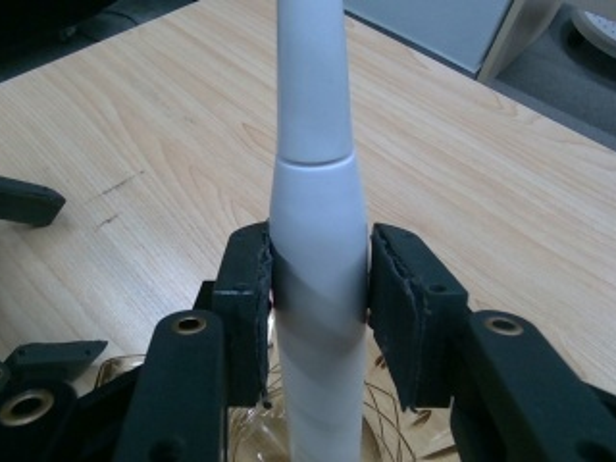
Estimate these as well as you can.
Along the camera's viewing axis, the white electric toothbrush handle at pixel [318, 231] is 8.2 cm out.
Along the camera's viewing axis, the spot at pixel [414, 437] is 19.3 cm out.
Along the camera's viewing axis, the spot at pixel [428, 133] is 31.6 cm out.
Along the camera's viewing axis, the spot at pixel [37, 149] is 27.2 cm out.
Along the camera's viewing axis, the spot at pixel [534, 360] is 6.3 cm out.
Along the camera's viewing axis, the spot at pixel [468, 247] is 25.9 cm out.
